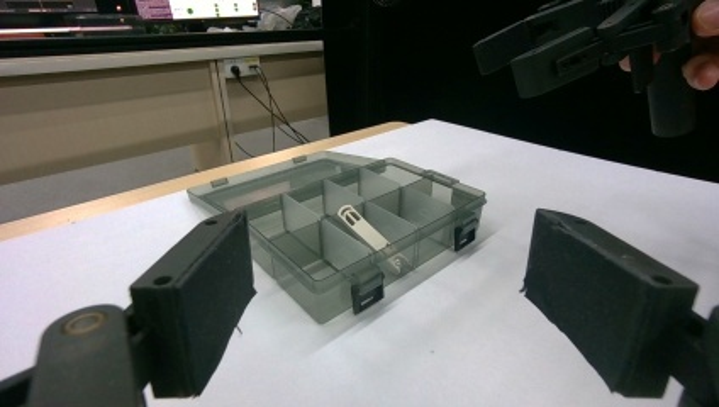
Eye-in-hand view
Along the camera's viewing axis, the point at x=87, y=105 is 132.1 cm out.
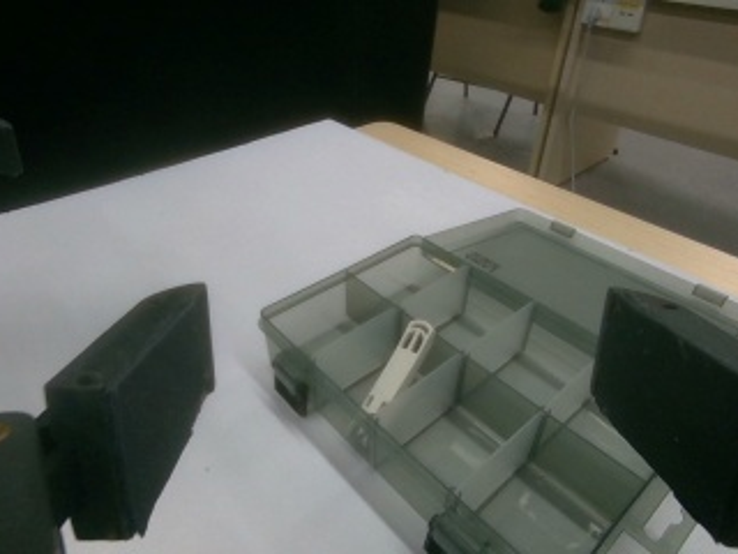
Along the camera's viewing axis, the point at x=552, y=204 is 51.6 cm out.
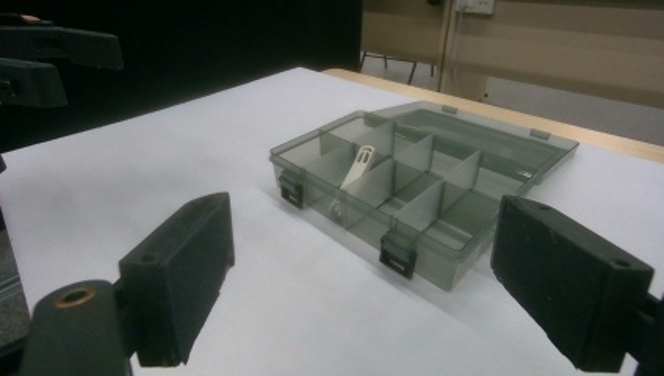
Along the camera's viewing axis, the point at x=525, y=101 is 208.0 cm out.
